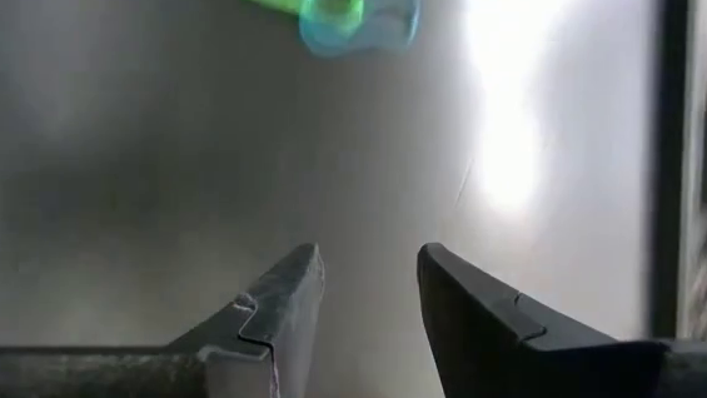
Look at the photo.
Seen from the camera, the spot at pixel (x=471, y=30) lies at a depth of 28.6 centimetres.
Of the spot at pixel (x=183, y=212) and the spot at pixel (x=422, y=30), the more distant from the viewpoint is the spot at pixel (x=422, y=30).
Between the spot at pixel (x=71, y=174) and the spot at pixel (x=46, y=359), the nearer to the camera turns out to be the spot at pixel (x=46, y=359).
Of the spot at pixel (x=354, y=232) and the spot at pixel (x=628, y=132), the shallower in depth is the spot at pixel (x=354, y=232).
